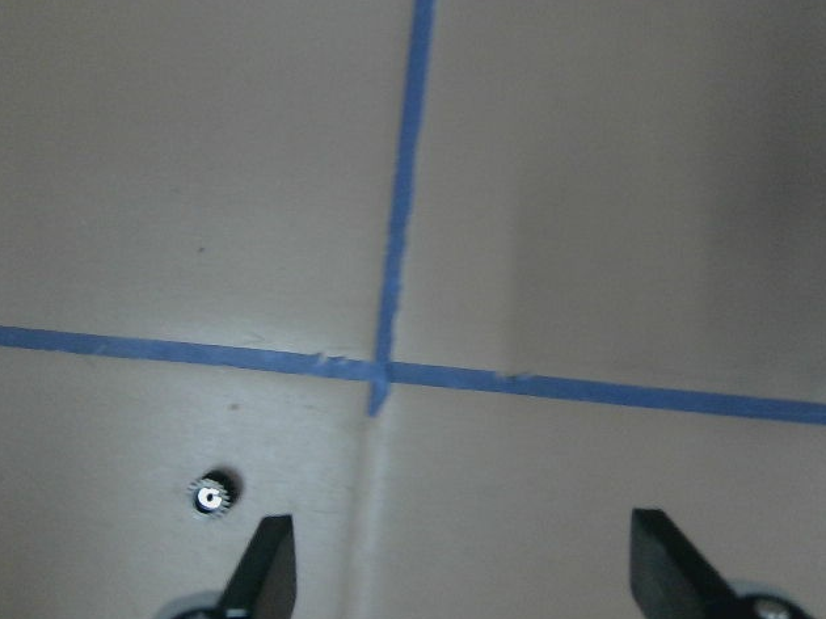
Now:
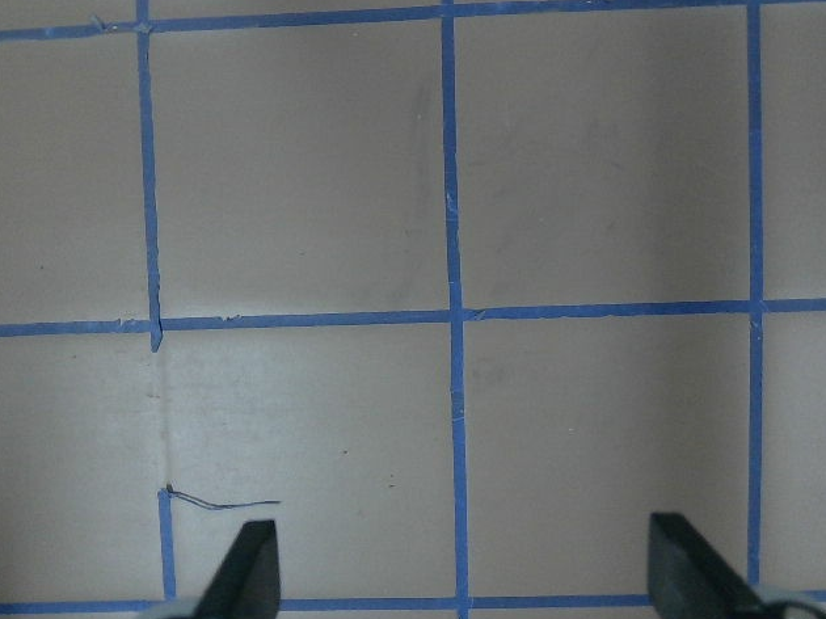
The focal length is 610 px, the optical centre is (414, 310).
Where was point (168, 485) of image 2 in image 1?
out of view
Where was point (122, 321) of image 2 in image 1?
[326, 358]
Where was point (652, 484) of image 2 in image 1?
out of view
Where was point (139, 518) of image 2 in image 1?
out of view
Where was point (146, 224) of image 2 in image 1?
[388, 198]
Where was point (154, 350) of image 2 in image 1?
[372, 409]
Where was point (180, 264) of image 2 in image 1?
[437, 272]
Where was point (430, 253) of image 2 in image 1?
out of view
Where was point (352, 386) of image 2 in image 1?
[707, 519]
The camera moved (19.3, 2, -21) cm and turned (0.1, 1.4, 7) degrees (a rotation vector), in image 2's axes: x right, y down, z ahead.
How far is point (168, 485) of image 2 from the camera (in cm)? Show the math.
Match in image 1: out of view, so can't triangulate
Estimated depth ≈ 51.1 cm
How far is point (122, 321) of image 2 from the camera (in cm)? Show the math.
Match in image 1: (326, 358)
Lens distortion: small
Without the rotation = (326, 358) rotated by (-0.1, -1.4, -7) degrees = (317, 371)
Disparity in x = 317 - 122 = 195 px
Pixels from centre = 317 - 414 = -97 px
Depth = (focal length × move right - pixels from centre × move ahead) / disparity = (610 × 19.3 - (-97) × (-21)) / 195 = (11773 - 2037) / 195 = 9736 / 195 = 49.9 cm
